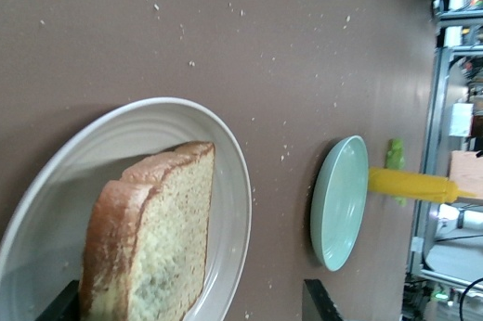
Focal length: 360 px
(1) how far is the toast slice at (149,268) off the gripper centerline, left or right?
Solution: 21 millimeters to the left.
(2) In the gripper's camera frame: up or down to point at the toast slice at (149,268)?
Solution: Up.
